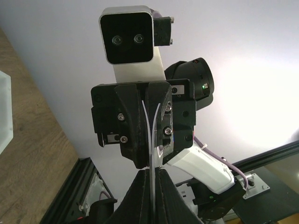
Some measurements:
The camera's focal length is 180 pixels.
Input: I want to know how far the spot at pixel (270, 56) is from the camera.
Output: Its depth is about 64.7 cm.
Input: Find the distance between the spot at pixel (218, 12) and the camera.
Output: Close to 58.7 cm.
Input: Looking at this photo, what's the depth of the spot at pixel (101, 156)?
Output: The camera is 74.4 cm from the spot at pixel (101, 156).
Input: How much is the distance from the spot at pixel (120, 23) to the spot at pixel (232, 183)?
Output: I get 38.3 cm.
